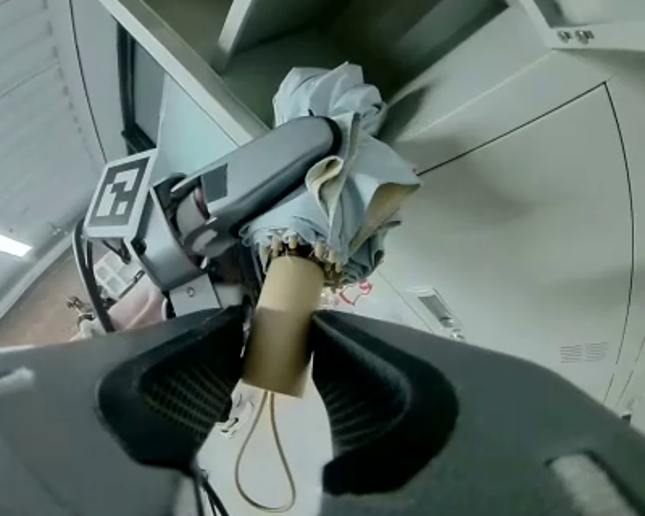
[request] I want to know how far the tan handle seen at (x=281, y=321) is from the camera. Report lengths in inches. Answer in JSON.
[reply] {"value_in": 4.4}
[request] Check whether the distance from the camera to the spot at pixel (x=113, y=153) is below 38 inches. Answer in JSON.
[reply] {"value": false}
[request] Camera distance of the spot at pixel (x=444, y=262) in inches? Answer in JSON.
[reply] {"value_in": 9.9}
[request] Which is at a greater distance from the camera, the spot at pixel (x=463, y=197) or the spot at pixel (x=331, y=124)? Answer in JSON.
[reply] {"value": "spot at pixel (x=463, y=197)"}
